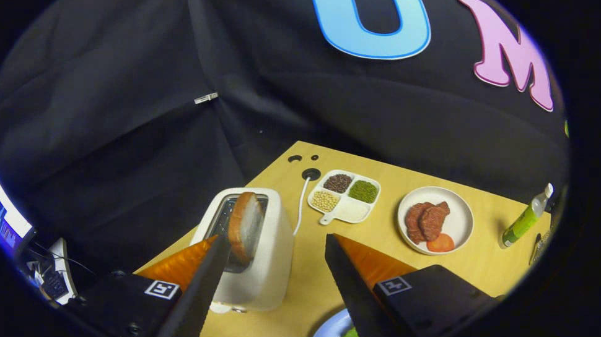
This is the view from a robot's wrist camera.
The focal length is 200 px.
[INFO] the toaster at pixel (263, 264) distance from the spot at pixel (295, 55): 578 millimeters
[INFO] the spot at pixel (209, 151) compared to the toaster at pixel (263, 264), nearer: The toaster at pixel (263, 264)
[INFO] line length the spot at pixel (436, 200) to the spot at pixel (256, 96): 681 millimeters
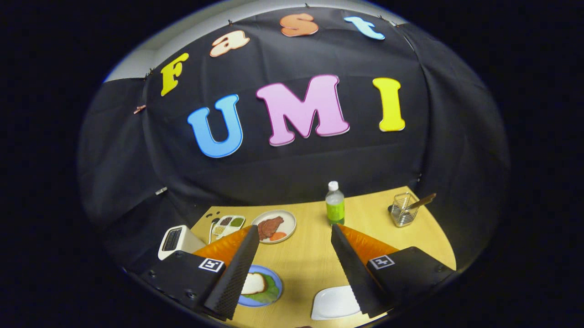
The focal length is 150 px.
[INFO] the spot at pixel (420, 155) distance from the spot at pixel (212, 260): 902 millimeters
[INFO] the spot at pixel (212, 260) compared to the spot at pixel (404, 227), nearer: The spot at pixel (212, 260)
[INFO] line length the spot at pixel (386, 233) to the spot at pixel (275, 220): 433 millimeters
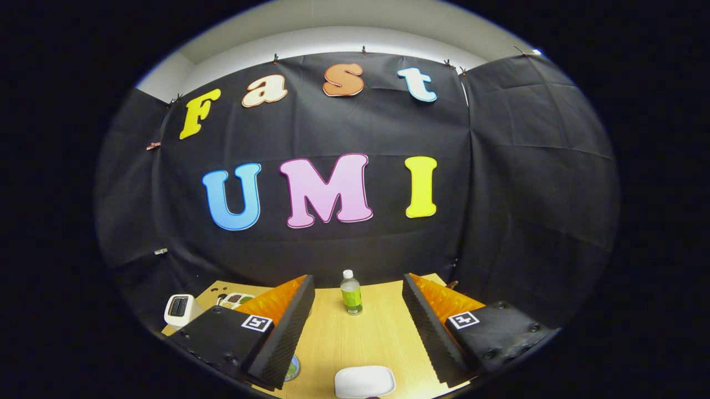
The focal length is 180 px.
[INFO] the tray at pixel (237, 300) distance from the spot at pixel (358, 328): 495 millimeters
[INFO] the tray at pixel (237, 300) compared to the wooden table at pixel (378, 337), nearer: The wooden table
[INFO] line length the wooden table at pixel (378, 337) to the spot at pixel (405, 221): 530 millimeters
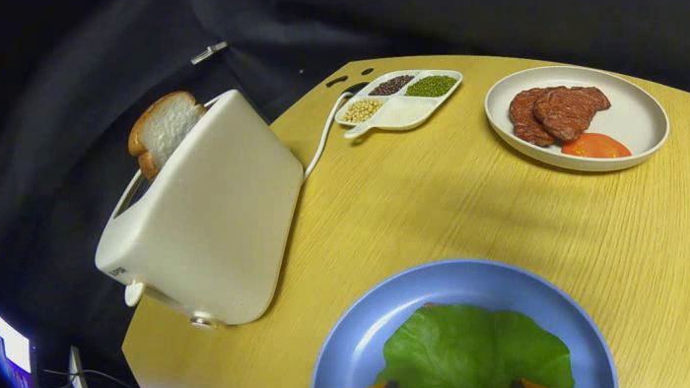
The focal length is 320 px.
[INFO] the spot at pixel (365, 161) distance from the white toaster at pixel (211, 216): 192 millimeters
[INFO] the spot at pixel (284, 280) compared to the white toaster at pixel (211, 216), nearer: The white toaster at pixel (211, 216)
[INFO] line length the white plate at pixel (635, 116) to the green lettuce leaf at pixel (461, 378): 355 millimeters
